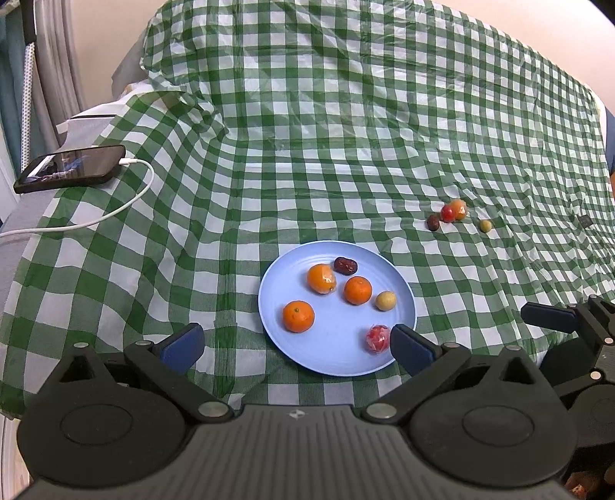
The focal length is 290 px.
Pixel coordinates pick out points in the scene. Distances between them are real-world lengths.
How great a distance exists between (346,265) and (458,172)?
449 millimetres

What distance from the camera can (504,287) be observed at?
39.8cm

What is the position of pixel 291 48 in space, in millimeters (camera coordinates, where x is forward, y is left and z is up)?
(528, 17, 473)

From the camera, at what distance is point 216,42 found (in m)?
0.483

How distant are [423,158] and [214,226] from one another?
499 mm

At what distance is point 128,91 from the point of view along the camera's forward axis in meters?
0.454

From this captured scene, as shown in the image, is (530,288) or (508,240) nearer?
(530,288)

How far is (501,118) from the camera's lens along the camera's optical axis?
615mm

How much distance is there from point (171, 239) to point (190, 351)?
0.258 metres

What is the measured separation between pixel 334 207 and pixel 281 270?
0.187 metres

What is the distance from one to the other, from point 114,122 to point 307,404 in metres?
0.479

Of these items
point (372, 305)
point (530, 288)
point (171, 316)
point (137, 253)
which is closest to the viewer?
point (137, 253)

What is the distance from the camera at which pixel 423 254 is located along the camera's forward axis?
43.9 centimetres

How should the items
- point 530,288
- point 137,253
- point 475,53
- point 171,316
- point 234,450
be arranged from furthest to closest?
point 475,53, point 530,288, point 171,316, point 137,253, point 234,450

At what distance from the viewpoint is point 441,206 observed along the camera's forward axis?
529mm

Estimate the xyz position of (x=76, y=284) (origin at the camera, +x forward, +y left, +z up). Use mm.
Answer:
(188, 189, -24)

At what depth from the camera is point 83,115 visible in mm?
335

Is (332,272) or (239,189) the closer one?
(332,272)

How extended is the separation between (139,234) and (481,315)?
18.75 inches

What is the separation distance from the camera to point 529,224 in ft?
1.706

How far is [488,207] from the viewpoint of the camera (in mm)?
543

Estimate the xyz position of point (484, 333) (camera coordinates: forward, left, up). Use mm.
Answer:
(337, -267, -112)

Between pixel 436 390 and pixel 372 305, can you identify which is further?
pixel 372 305
